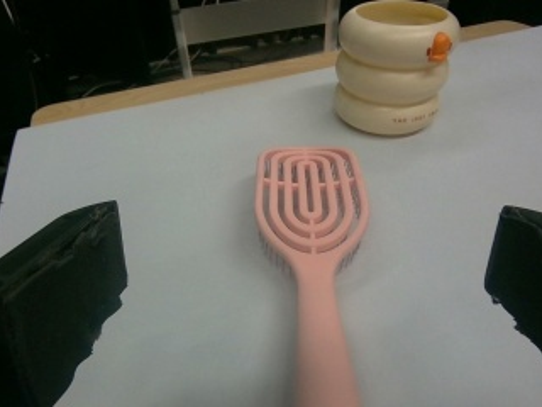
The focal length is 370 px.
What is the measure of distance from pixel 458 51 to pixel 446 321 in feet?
1.441

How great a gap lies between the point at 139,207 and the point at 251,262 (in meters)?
0.107

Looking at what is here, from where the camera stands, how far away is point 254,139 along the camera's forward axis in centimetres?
35.7

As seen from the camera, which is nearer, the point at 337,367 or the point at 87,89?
the point at 337,367

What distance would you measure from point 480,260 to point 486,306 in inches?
1.41

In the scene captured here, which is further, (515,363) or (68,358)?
(515,363)

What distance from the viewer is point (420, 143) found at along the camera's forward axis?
344 mm

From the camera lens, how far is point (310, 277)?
0.672 feet

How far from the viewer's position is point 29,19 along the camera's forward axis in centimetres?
155.3

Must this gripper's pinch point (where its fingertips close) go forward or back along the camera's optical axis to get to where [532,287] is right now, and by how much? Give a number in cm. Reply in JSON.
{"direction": "back", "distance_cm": 3.8}

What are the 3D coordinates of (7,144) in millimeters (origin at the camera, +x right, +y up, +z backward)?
(-931, 206, -1290)

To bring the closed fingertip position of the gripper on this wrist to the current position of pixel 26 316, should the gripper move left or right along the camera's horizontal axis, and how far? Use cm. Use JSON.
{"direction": "left", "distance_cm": 4.9}

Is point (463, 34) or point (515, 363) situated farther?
point (463, 34)

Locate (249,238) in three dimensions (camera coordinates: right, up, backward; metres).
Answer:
(-0.015, -0.025, -0.262)

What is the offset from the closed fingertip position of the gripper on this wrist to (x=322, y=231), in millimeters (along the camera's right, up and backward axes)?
(22, -9, -112)

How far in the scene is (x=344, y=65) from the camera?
13.24 inches

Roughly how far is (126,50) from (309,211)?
1.663m

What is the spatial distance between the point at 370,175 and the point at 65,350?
0.907ft

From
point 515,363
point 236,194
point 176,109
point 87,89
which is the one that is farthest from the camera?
point 87,89

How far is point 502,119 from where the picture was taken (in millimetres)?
372

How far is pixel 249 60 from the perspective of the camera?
6.639 feet

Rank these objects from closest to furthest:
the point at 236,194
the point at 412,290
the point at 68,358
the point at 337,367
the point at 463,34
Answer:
1. the point at 68,358
2. the point at 337,367
3. the point at 412,290
4. the point at 236,194
5. the point at 463,34

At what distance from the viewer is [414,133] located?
1.174 ft

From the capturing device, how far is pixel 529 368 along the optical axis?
7.41 inches

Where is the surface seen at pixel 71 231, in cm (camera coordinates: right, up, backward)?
(-4.0, -0.6, -7.4)

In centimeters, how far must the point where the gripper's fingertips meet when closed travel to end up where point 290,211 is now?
12.1

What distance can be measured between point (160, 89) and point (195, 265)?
0.335m
